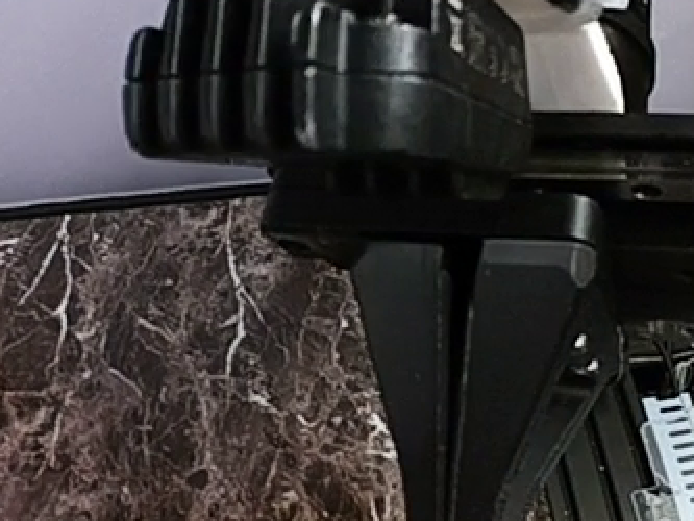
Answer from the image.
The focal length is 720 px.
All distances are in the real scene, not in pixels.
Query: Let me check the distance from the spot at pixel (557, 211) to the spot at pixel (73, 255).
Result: About 60.6cm
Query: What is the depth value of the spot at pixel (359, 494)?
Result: About 47.2cm
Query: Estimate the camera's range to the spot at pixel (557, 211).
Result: About 12.2cm
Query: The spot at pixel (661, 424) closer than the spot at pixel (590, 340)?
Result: No
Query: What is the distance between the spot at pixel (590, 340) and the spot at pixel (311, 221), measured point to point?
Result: About 6.3cm
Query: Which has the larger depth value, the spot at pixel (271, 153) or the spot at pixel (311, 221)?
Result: The spot at pixel (311, 221)
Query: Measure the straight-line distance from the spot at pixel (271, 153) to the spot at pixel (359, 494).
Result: About 44.3cm
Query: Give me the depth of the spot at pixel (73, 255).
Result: About 64.9cm
